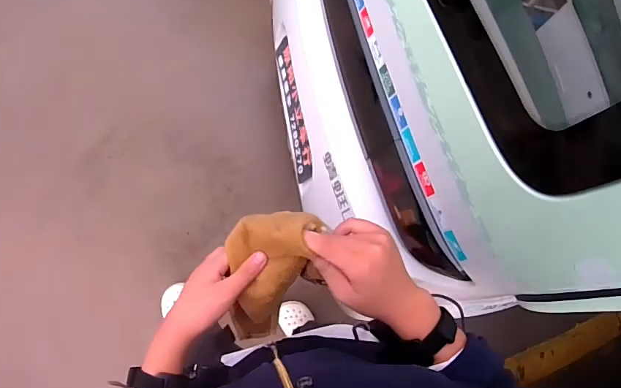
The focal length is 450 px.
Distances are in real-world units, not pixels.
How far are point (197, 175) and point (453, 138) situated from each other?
1.018 meters

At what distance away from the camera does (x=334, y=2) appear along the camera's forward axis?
2.418ft

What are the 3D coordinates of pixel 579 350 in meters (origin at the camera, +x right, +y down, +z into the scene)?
(1.163, 0.600, 1.554)

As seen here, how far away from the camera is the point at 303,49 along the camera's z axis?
85.4cm

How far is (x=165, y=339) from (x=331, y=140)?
500mm

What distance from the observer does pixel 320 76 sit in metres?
0.813

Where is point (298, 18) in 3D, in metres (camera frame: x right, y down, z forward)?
(-0.011, -0.355, 0.869)

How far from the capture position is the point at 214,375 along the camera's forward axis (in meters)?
0.449

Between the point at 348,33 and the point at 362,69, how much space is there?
69 mm

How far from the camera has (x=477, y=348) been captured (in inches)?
16.69

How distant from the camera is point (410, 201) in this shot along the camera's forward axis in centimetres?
66.1

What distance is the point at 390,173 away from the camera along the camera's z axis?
27.17 inches

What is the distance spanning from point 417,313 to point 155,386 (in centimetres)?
26.5

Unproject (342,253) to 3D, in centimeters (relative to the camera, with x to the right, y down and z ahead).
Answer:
(2.9, 5.3, 39.9)

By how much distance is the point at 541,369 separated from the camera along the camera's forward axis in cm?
151.3

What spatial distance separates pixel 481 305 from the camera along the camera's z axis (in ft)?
2.979

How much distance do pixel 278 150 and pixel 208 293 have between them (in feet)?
3.921
